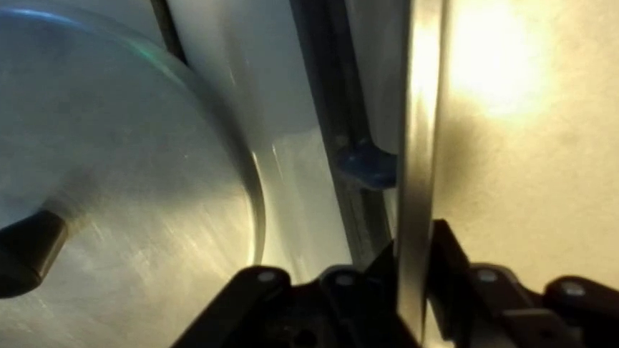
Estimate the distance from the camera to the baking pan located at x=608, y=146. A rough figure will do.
approx. 18 centimeters
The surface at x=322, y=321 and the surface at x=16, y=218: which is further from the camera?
the surface at x=16, y=218
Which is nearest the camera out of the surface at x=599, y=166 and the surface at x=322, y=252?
the surface at x=599, y=166
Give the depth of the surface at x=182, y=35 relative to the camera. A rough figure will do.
approx. 19 centimeters
